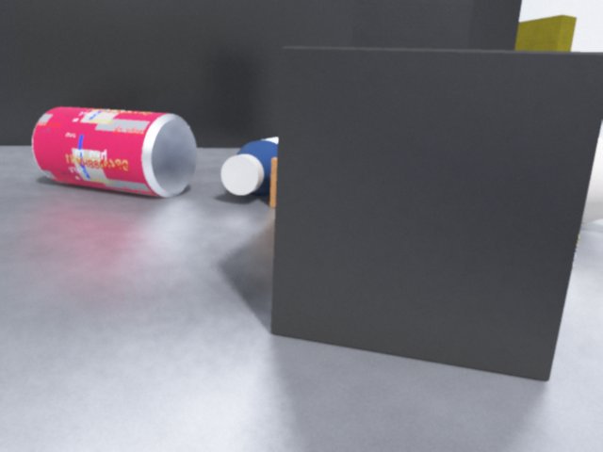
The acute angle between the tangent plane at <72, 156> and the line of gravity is 7°.
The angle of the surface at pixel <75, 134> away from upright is 25°.
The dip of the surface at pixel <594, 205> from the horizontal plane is 61°.
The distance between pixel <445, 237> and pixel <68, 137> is 33.1 centimetres.
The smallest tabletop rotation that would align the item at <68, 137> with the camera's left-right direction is 22°.
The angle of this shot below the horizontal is 14°.
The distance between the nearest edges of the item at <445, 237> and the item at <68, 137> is 15.4 centimetres.
